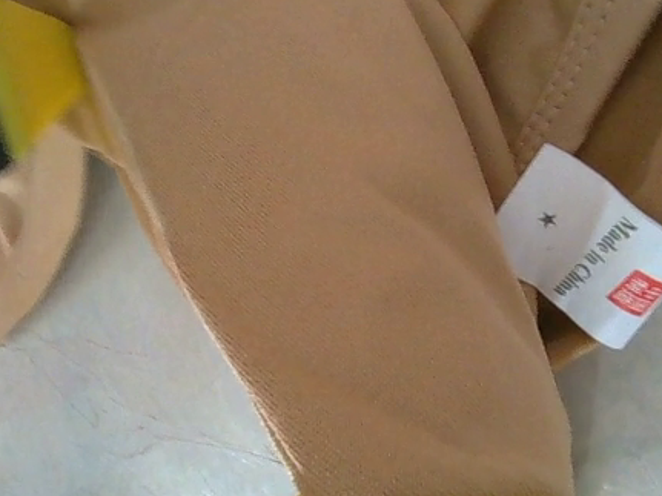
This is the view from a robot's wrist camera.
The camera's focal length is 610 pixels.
> Longest side of the white tag — how long? Round it. Tell me briefly.
3 cm end to end.
> Looking at this photo, what's the depth of the white tag? Round it. Tell me briefly.
10 cm or so.
> Width across the white tag, please. Round it. Tell me briefly.
Around 2 cm across.
